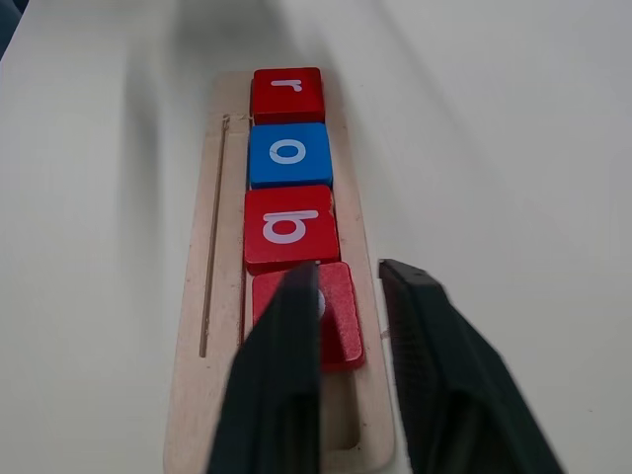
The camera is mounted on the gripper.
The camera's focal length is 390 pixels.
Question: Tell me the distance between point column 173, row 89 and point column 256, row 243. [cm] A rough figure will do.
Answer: 11 centimeters

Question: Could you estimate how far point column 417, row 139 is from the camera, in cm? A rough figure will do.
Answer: 17 centimeters

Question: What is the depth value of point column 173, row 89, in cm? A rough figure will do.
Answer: 19 centimeters

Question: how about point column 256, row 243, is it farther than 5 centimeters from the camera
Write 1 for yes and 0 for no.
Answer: 1

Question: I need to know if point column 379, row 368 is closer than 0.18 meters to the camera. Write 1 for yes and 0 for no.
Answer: 1

